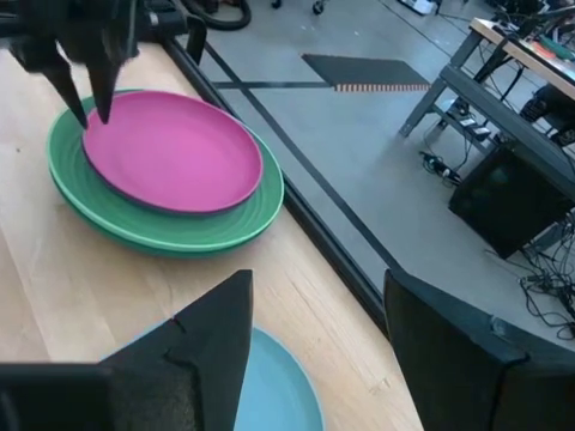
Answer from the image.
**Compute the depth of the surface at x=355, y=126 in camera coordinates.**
About 103.5 inches.

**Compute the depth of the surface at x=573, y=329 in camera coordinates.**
About 80.1 inches.

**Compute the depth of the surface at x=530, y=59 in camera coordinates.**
About 86.5 inches.

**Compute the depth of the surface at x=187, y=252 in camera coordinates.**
About 13.9 inches.

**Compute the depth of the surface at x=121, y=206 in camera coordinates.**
About 14.5 inches.

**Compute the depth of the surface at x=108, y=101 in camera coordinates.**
About 13.8 inches.

